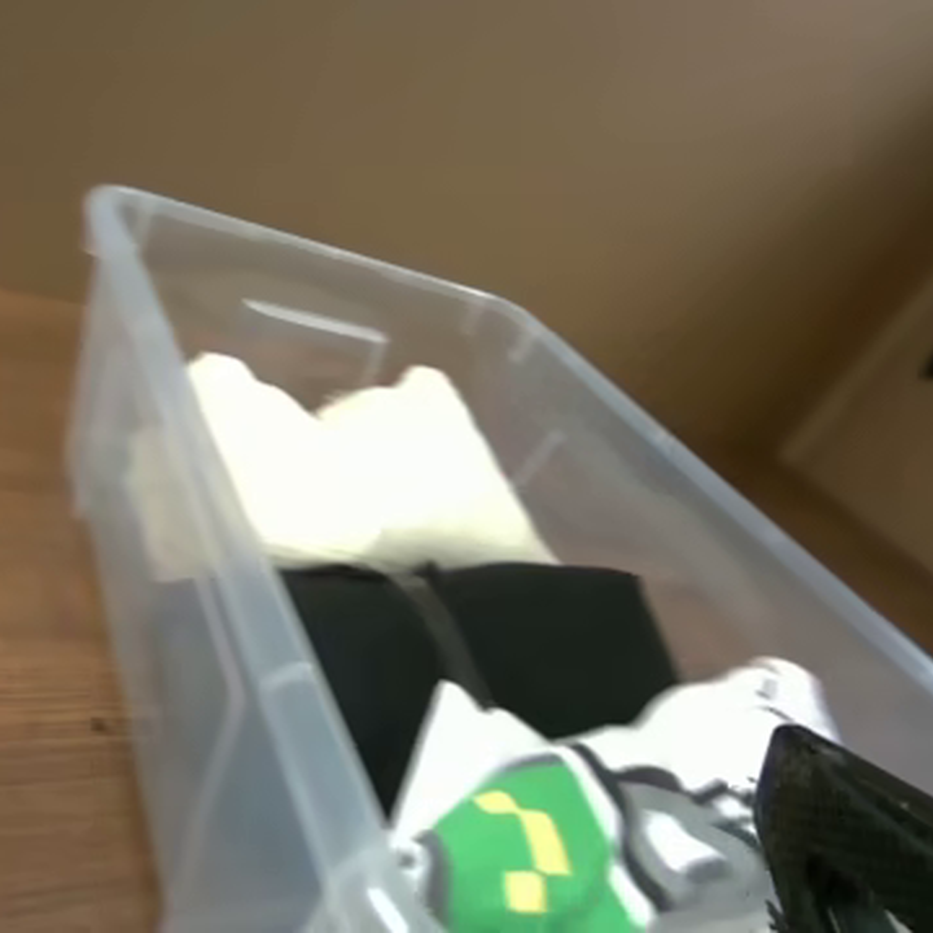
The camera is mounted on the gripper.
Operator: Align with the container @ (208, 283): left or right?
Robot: left
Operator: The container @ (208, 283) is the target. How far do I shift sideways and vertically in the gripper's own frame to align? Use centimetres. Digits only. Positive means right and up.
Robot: (-7.7, -3.3)
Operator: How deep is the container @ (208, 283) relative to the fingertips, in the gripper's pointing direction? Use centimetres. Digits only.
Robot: 35.9
